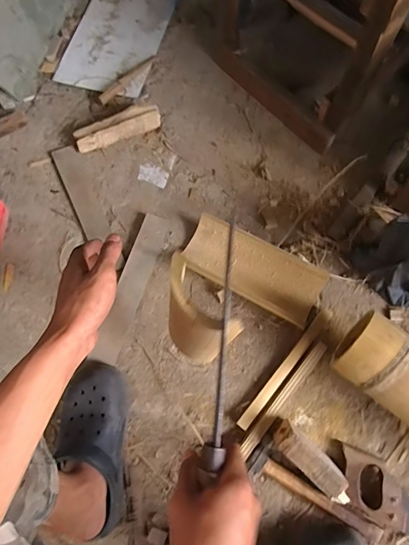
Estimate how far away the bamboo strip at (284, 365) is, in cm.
73.4
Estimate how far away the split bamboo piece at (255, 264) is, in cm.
79.2
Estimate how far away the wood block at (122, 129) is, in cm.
90.6
